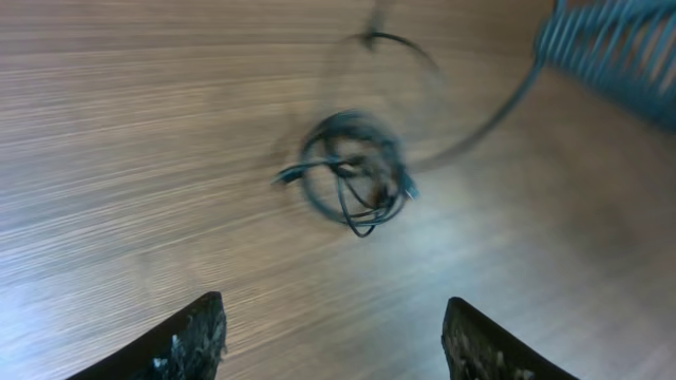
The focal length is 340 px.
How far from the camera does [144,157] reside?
0.969 ft

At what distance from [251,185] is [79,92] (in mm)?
163

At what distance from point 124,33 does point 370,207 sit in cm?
29.0

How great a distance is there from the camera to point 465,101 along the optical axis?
470 mm

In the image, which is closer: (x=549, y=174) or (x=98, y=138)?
(x=98, y=138)

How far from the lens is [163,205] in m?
0.29

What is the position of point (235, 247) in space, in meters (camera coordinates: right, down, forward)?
(-0.093, 0.051, 0.307)

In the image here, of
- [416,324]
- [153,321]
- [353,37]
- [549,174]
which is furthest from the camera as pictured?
[549,174]

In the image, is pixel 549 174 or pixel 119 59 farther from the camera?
pixel 549 174

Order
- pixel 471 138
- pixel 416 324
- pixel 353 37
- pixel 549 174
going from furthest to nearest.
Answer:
pixel 549 174 > pixel 471 138 > pixel 353 37 > pixel 416 324

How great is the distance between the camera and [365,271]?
35.1cm

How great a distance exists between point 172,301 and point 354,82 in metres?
0.29

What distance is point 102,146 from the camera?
285mm

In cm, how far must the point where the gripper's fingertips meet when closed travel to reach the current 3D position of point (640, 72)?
14.7

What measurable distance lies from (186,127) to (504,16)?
1.738ft

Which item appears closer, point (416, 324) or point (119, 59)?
point (119, 59)

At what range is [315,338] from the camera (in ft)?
1.03

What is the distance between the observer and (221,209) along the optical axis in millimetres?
310

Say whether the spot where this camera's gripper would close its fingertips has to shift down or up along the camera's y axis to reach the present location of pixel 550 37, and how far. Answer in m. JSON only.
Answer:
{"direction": "up", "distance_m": 0.103}

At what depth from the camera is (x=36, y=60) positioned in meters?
0.28

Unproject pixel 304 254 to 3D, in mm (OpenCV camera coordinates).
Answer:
(-33, 62, 330)

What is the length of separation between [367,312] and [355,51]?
0.30 metres

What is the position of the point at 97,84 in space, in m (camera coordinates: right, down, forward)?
(-0.209, -0.092, 0.294)

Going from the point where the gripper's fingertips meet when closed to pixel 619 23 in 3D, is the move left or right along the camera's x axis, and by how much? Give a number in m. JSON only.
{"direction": "right", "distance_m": 0.113}

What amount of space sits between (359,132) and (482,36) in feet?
0.96

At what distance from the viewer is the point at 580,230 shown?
500mm

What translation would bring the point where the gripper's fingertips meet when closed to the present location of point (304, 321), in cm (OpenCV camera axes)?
(-3.0, 8.7, 22.0)
